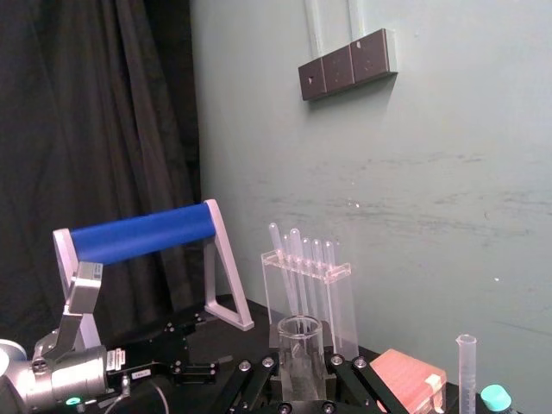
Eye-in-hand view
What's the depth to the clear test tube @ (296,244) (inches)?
~20.4 inches
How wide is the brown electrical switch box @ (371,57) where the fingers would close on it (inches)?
~3.5 inches
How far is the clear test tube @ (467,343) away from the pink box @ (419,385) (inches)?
~3.7 inches
